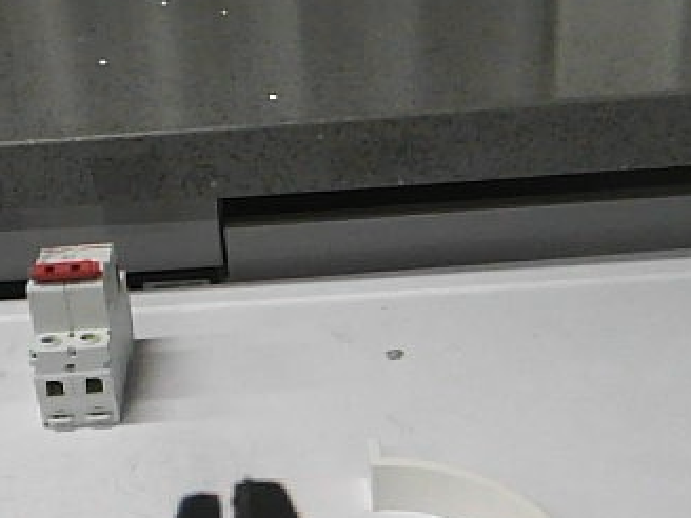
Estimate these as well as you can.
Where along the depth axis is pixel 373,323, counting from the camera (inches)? Looks like 21.3 in.
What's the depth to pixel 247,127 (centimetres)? It's about 53.3 cm away.
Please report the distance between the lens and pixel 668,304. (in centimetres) That's 54.9 cm.
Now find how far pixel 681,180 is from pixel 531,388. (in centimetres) I'd say 18.2 cm.
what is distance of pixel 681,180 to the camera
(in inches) Looks like 23.5 in.
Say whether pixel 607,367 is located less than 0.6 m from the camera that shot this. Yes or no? yes
